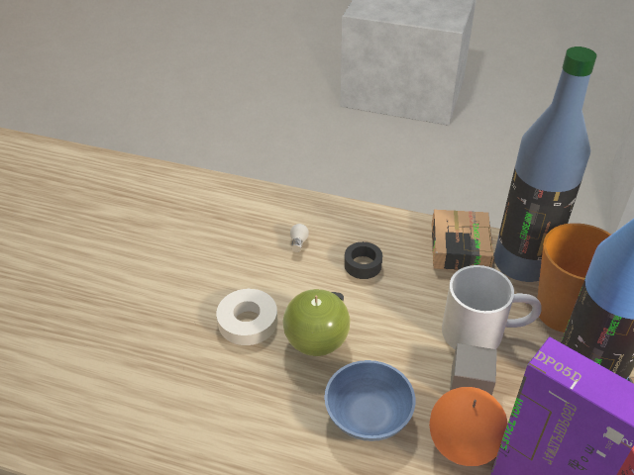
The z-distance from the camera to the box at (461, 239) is 0.919 m.
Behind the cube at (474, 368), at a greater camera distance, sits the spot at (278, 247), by 0.193 m.
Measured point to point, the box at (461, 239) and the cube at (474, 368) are 0.210 m apart.
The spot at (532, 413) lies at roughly 0.620 m from the camera.
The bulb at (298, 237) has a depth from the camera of 0.939 m.
